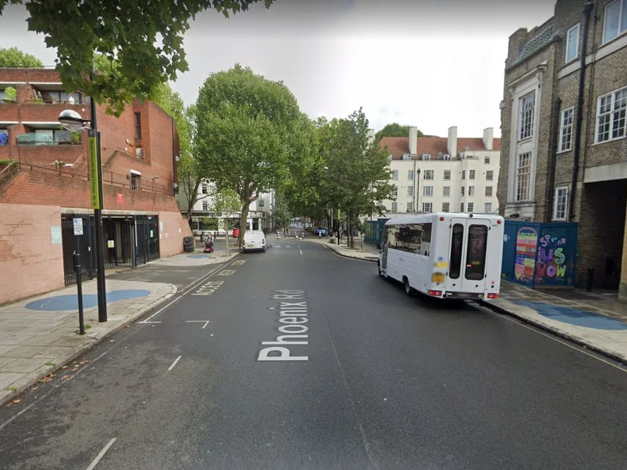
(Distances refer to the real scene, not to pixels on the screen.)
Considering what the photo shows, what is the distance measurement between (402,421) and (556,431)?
5.72 feet

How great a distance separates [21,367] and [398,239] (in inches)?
421

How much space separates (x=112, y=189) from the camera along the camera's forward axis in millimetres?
17171

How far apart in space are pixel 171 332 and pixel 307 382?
3946 millimetres

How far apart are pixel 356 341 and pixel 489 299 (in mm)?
5296

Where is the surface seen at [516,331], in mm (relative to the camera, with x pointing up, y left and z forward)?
(-2230, -4679, 7551)

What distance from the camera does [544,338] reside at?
708 cm

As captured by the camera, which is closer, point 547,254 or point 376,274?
point 547,254

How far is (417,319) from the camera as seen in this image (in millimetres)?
8585

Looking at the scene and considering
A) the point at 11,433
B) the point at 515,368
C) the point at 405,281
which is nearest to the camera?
the point at 11,433

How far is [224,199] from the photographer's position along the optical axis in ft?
105

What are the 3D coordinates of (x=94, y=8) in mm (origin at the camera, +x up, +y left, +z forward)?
(2924, 2778, 4812)

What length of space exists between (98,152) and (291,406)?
6.76 meters

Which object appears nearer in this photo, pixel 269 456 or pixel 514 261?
pixel 269 456

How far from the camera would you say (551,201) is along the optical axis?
13.9 meters

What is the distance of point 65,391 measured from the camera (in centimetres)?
515

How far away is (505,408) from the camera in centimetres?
421

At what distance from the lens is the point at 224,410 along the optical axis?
4.41 meters

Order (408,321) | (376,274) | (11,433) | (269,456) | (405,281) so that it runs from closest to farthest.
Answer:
(269,456) → (11,433) → (408,321) → (405,281) → (376,274)

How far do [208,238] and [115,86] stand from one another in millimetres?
22204

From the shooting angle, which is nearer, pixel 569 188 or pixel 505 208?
pixel 569 188

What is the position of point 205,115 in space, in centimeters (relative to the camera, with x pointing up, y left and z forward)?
(1117, 985, 3368)

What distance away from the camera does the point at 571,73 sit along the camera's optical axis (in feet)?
42.1
